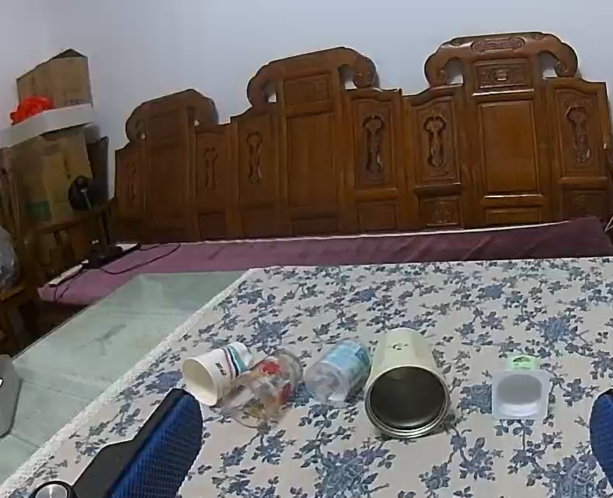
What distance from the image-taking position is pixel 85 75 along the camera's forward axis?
7.302 ft

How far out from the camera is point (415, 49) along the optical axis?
61.98 inches

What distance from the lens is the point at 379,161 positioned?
1.66 meters

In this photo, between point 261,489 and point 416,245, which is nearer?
point 261,489

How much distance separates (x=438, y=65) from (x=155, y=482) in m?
1.66

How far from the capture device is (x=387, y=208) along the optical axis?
1.66 meters

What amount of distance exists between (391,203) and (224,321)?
36.71 inches

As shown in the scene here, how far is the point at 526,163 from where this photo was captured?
1.44 m

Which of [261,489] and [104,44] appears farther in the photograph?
[104,44]

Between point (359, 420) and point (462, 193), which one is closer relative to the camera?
point (359, 420)

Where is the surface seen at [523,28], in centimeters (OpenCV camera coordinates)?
(70.5, -76.5, 138.8)

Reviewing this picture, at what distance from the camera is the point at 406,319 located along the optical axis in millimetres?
759

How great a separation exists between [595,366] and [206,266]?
4.334 ft

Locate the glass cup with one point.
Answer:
(265,387)

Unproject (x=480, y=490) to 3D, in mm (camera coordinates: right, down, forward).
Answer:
(156, 229, 389)

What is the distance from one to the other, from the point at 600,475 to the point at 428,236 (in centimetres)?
118.0

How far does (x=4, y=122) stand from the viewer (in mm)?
2167

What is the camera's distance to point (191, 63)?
1972 mm
